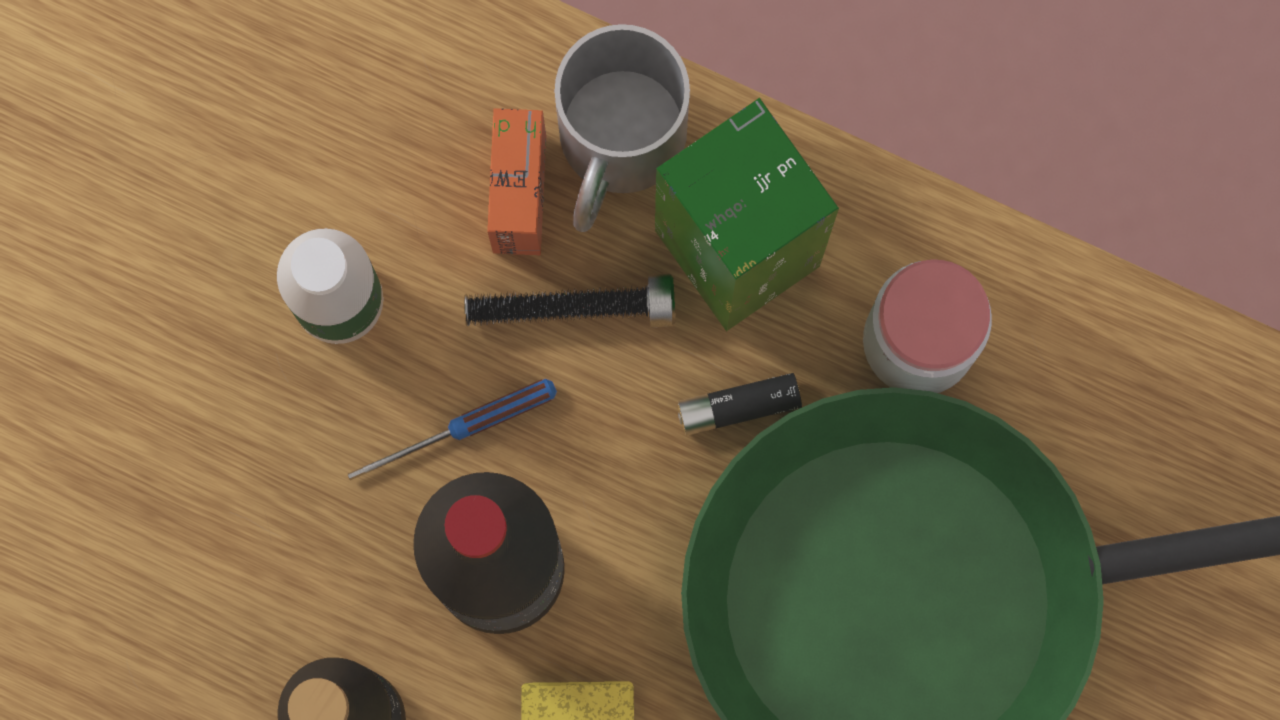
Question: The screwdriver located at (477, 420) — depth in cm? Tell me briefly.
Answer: The screwdriver located at (477, 420) sits about 200cm away.

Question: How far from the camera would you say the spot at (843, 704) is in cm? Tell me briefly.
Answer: 199cm from the camera.

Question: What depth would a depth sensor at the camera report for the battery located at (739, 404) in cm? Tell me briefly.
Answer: Somewhere near 200cm.

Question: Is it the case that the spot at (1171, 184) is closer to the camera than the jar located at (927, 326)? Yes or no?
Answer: no

